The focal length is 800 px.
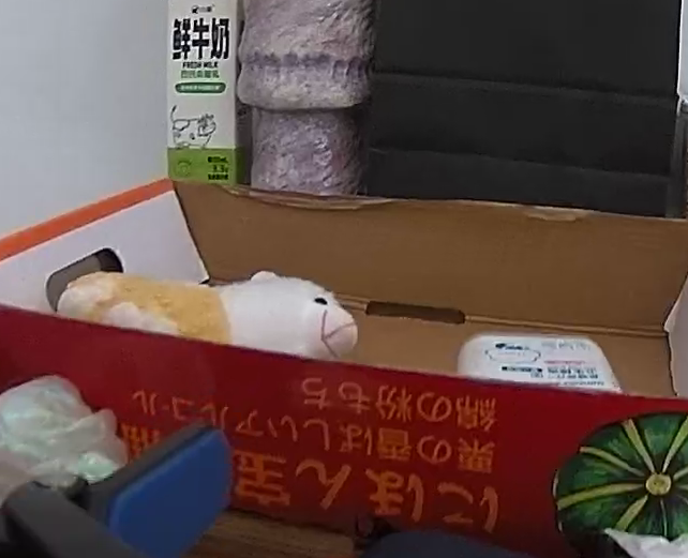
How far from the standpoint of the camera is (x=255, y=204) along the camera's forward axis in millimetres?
486

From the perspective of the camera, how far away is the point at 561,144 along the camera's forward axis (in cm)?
61.7

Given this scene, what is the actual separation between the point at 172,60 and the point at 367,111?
0.201 metres

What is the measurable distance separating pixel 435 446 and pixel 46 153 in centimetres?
88.1

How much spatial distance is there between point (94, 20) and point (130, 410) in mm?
760

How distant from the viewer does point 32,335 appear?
0.895 feet

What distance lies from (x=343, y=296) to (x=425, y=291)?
0.052m

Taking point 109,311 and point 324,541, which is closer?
point 324,541

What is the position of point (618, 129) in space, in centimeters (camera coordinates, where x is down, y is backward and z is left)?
(-11.8, -59.3, -21.4)

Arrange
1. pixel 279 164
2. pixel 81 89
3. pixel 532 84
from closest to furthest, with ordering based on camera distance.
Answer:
pixel 532 84 → pixel 279 164 → pixel 81 89

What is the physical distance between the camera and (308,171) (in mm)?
726

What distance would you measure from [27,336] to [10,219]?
0.849 m

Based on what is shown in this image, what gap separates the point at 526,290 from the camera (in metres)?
0.447

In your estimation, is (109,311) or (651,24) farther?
(651,24)

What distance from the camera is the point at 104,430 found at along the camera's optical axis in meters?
0.240

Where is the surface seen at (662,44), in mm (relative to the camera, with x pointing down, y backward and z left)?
(-181, -557, -240)

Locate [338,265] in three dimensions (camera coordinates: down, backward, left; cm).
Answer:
(-0.8, -48.0, 0.4)

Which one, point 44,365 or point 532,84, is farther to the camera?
point 532,84

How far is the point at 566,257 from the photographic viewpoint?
1.423 ft

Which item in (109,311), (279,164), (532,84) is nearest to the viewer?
(109,311)

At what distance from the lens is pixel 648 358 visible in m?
0.402

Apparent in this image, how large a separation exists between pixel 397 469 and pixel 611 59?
17.82 inches

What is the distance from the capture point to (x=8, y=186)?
102.6 centimetres
